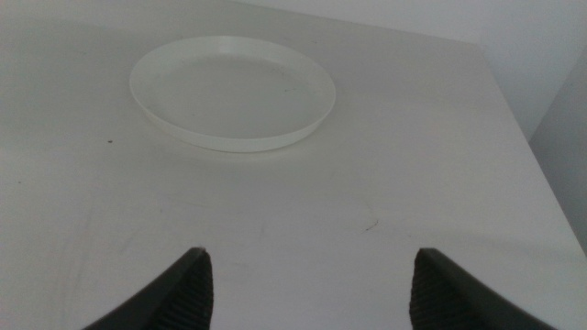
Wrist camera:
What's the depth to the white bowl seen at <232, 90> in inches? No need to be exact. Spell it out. Sixteen inches
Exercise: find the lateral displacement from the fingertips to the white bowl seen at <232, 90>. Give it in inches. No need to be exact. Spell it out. Three inches left
